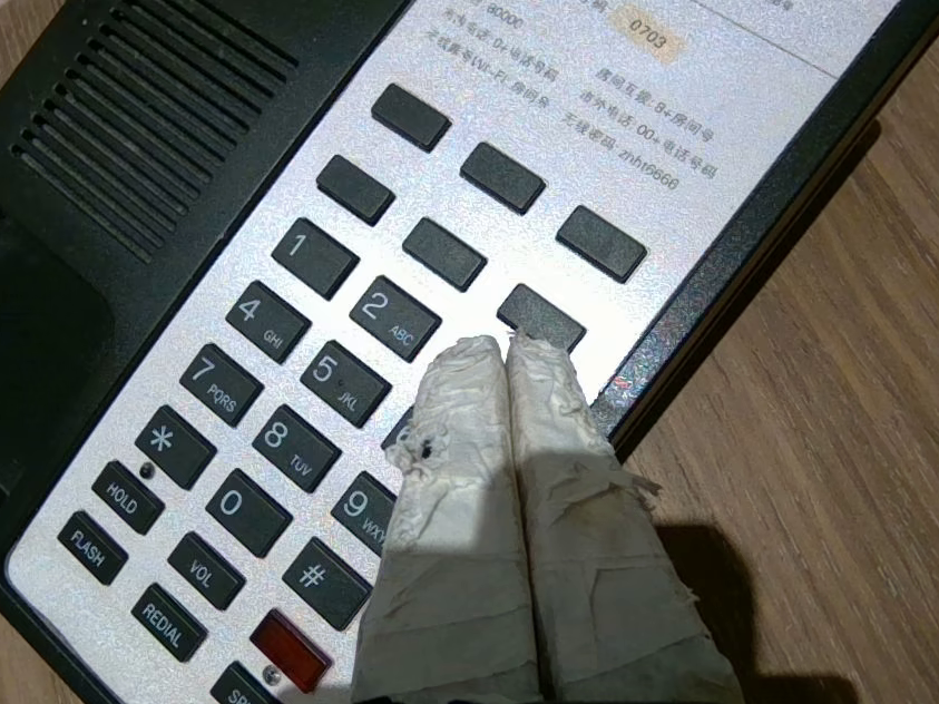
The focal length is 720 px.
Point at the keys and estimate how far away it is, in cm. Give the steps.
Position in the image: (332, 383)
Edge pixels: (314, 358), (376, 408)
Span in the image = √((376 − 314)² + (408 − 358)²) = 80 px
Real span ≈ 1.5 cm
Depth = focal length × real span / span in the image = 720 × 1.5 / 80 = 13.5 cm
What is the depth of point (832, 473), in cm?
16.0
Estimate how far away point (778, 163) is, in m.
0.124
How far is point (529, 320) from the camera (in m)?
0.128
